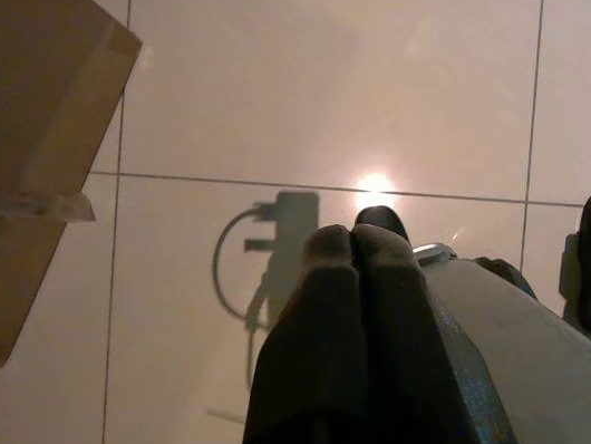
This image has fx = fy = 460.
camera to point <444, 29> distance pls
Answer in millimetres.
Around 598 millimetres
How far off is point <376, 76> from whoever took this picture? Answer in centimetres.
Around 61.4 centimetres
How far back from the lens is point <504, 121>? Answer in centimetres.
Around 59.9 centimetres
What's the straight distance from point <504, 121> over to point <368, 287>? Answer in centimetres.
Around 61.1 centimetres
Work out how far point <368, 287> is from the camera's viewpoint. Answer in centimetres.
Around 7.2 centimetres
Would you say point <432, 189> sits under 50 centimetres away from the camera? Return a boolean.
False
